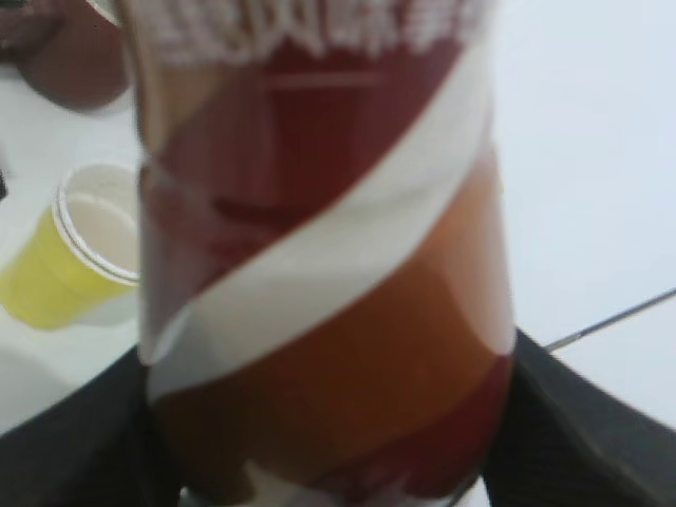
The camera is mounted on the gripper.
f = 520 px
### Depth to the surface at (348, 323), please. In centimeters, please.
Around 6.7 centimeters

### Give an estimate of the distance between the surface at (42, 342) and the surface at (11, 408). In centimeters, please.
Around 4.1 centimeters

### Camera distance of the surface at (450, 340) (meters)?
Around 0.076 meters

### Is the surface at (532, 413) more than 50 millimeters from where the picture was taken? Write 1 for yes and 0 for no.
1

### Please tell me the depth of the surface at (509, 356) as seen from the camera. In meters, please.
Around 0.091 meters

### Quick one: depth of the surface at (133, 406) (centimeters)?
Around 8.0 centimeters

